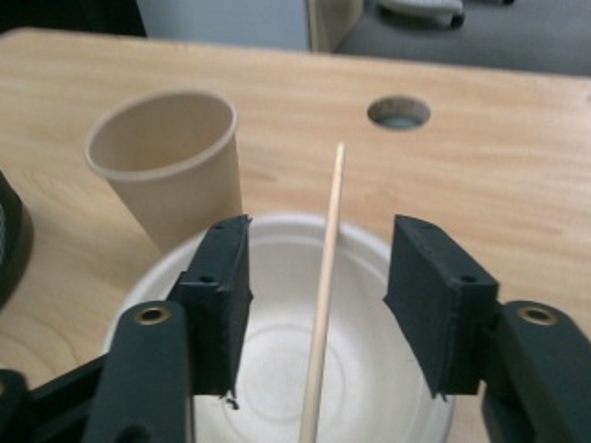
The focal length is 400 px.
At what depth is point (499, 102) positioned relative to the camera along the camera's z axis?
0.325 meters

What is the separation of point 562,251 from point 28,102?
48.5 cm

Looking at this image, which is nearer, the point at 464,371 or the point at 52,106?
the point at 464,371

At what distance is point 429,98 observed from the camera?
338 mm

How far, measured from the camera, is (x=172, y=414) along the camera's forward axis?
0.159 feet

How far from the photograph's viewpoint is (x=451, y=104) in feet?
1.081

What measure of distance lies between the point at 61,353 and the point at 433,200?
23.4 cm

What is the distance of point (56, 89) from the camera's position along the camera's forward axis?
0.423 metres

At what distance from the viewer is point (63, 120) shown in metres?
0.375

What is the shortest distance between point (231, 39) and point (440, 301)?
5.822 ft

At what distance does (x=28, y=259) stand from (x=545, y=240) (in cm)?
31.8

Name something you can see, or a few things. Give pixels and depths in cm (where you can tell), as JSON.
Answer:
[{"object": "brown paper cup", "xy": [165, 167]}, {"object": "thin wooden stick", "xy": [329, 240]}, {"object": "white bowl", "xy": [377, 388], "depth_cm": 17.8}]

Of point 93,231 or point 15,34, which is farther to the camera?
point 15,34

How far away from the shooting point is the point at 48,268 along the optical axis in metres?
0.252

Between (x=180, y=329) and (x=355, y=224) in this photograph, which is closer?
(x=180, y=329)

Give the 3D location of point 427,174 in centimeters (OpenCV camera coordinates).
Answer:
(9.0, -3.2, 27.6)

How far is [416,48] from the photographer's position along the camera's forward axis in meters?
1.664

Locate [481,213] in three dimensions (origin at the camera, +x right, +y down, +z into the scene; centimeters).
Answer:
(11.4, -0.5, 24.8)
